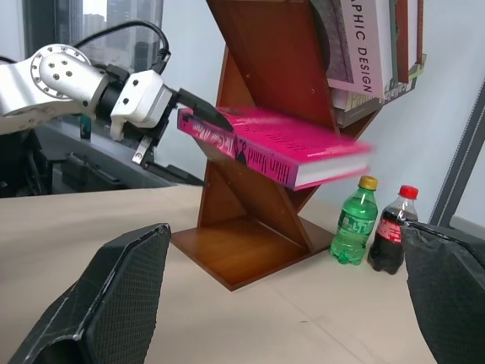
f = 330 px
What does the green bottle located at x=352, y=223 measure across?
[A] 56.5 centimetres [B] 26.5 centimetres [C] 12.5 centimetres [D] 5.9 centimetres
[D]
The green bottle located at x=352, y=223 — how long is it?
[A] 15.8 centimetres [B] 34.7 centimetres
[A]
